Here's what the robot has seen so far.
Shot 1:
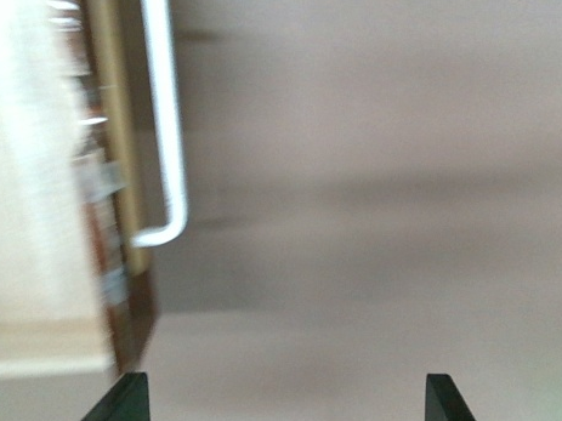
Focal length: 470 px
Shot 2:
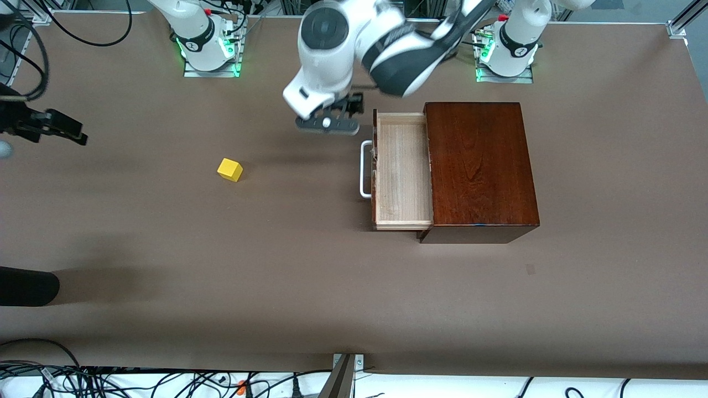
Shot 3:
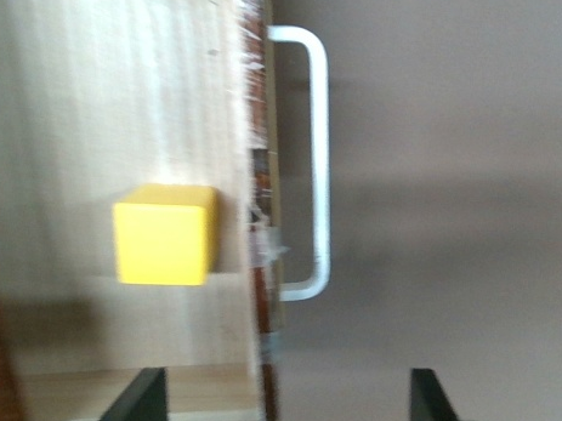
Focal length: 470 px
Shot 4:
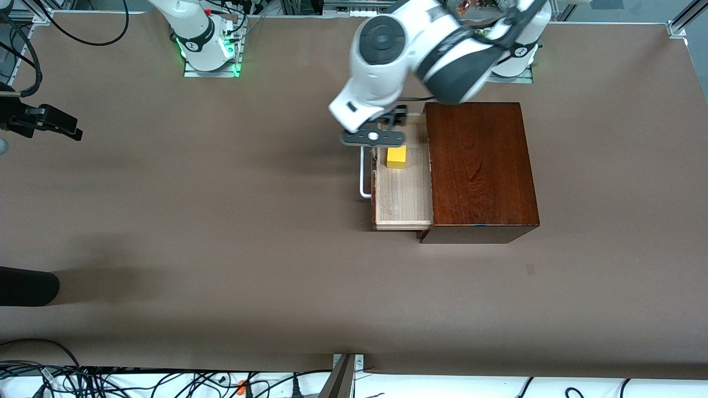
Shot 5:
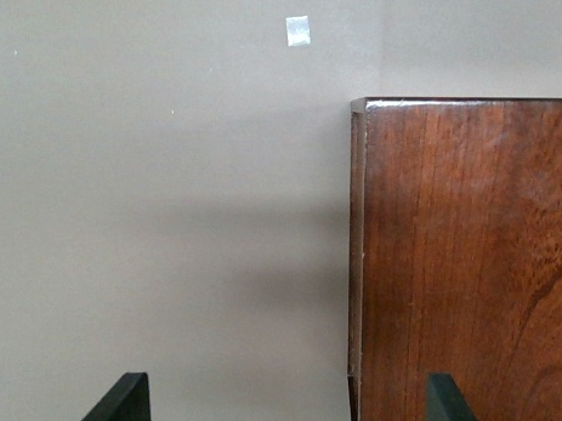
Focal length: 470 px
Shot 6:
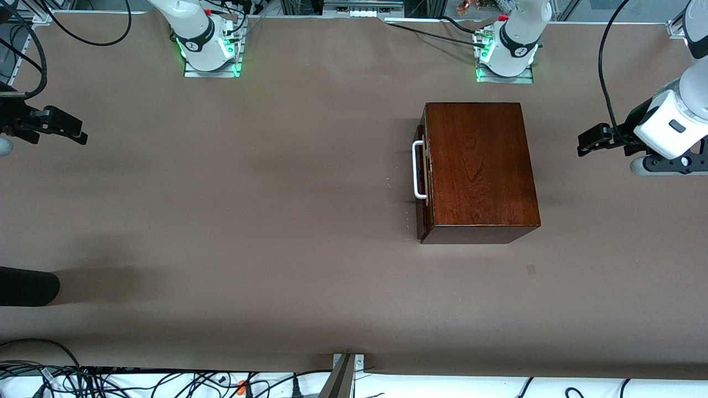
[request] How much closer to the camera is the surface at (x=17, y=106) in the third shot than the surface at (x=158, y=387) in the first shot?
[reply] 22.5 cm.
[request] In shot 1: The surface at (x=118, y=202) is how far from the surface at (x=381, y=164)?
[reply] ~25.1 cm.
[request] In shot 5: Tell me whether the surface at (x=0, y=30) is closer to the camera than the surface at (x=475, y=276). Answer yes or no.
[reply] No.
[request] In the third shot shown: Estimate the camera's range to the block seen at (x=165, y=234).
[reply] ~27.8 cm.
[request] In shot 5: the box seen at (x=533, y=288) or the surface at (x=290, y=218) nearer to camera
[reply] The box seen at (x=533, y=288).
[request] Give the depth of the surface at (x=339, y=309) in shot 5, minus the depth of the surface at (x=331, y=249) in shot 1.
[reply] 10.8 cm.
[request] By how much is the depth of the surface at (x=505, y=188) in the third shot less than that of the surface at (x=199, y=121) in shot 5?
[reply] 12.1 cm.
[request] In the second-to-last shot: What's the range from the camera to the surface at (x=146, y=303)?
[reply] ~59.7 cm.
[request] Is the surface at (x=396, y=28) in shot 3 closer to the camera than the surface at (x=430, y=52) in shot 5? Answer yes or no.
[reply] Yes.
